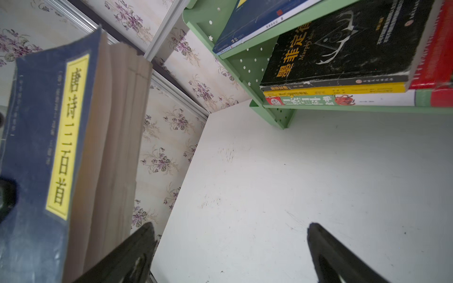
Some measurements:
Suppose someone nudged the bottom book at (x=331, y=100) farther from the gripper. In the camera's view, would it shift left or right? Right.
Sorting the image centre and the black book at (x=361, y=45) by x ascending, which comes first, the object or the centre? The centre.
